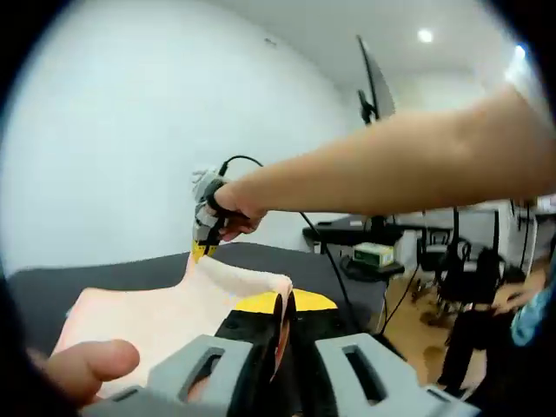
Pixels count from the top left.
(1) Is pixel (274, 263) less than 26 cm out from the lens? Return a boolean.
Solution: False
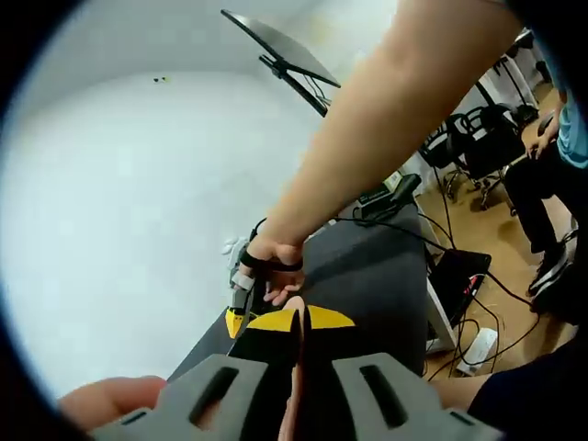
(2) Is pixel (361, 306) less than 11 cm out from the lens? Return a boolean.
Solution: False
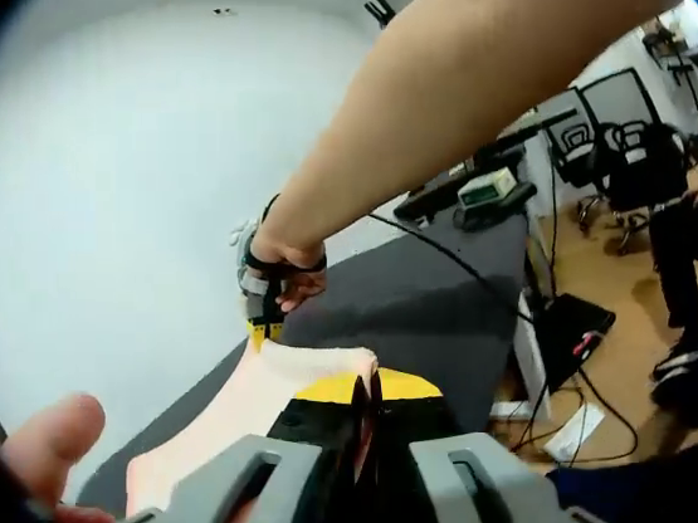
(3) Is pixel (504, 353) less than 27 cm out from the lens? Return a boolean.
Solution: True
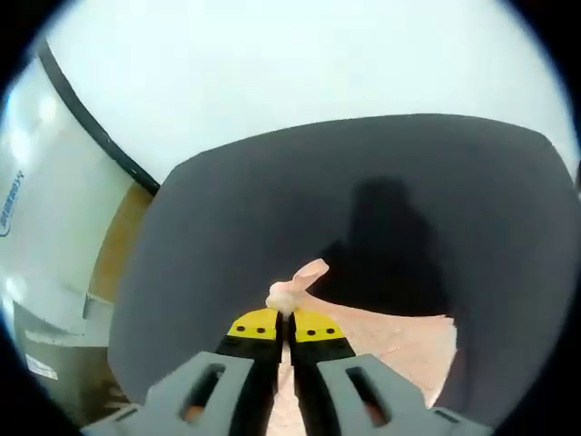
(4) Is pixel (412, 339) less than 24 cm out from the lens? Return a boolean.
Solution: True
